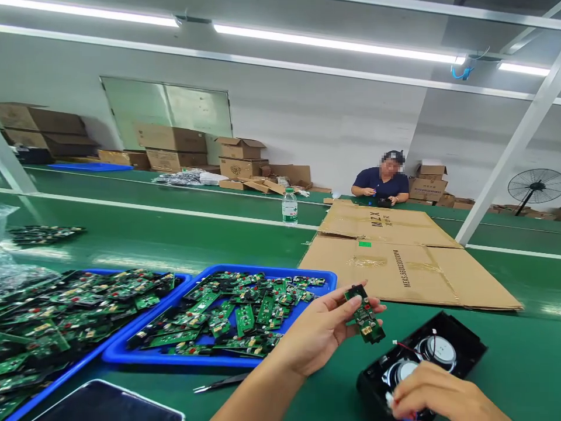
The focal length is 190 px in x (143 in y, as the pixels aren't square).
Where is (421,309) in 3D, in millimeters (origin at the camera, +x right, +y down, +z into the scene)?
(292, 295, 326)

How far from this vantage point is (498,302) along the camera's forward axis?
318mm

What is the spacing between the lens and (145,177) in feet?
6.384

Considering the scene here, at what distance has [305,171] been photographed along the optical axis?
3.592m

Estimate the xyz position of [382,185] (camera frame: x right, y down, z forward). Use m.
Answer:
(0.817, -0.285, 1.403)

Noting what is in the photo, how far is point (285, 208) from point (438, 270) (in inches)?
27.17

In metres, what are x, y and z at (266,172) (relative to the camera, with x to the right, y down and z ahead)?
(-0.214, -0.924, 3.831)

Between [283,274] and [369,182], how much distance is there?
1.250m

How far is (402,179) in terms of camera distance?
4.694 ft

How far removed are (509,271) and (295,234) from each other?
93.5 cm

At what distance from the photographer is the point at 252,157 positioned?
380.6cm

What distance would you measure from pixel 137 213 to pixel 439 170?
3.662 metres

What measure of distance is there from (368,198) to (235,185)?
1004 millimetres

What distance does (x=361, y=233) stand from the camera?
0.771 meters

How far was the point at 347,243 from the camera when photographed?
27.70 inches

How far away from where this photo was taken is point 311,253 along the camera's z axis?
66.6 cm

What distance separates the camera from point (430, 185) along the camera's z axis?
2.606 meters
